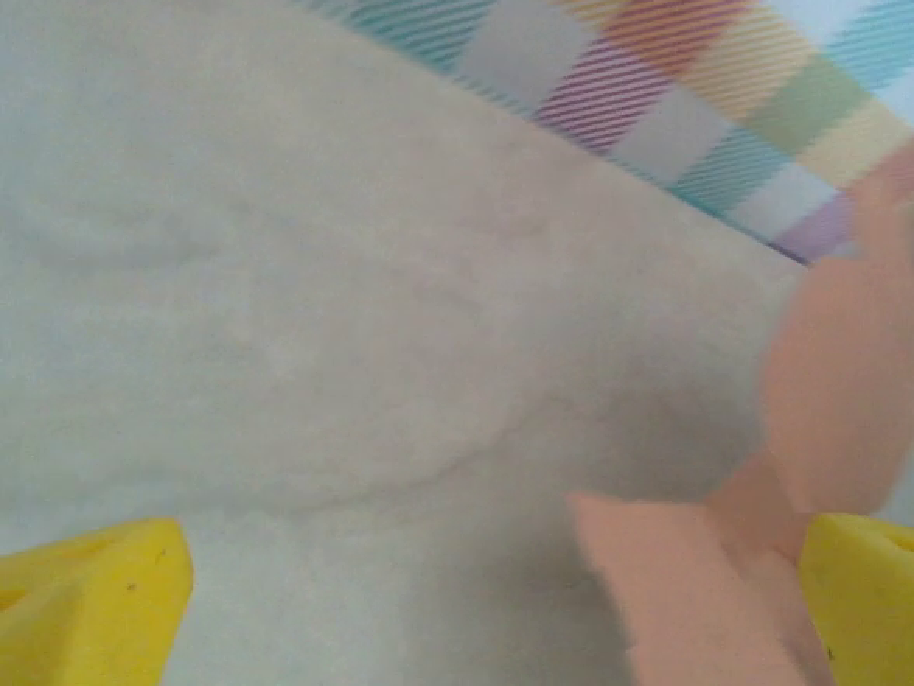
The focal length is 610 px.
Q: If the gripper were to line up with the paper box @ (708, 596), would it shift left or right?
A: right
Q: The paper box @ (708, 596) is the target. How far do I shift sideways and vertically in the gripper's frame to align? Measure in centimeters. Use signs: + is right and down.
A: 8.1, 11.9
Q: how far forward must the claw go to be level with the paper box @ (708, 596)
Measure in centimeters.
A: 8.8
